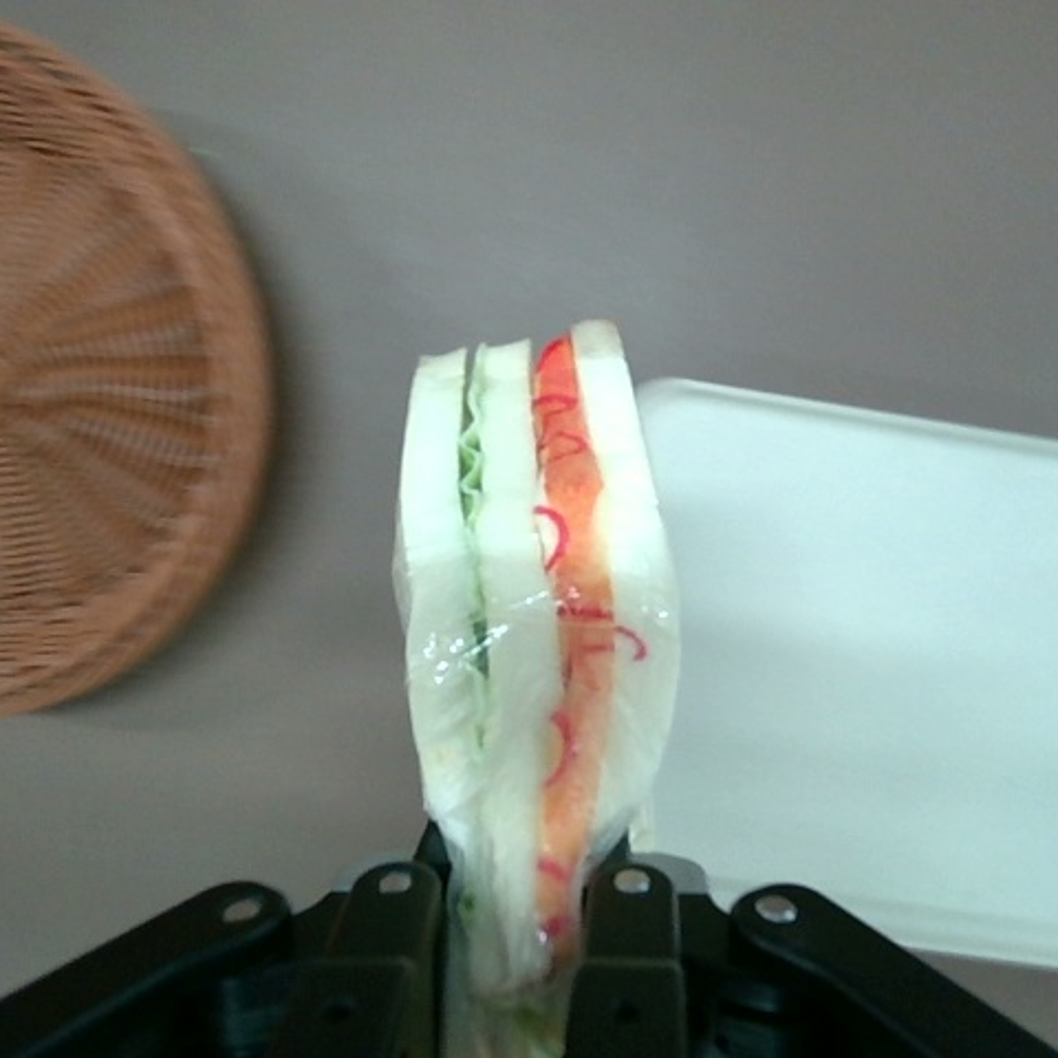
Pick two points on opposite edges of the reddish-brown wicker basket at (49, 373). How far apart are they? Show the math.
Real size ≈ 25.5 cm
Opposite edges: (84, 69), (84, 693)
Size in pixels = 693 − 69 = 624 px
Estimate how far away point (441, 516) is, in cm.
15.7
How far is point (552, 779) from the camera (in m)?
0.13
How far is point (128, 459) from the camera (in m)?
0.40
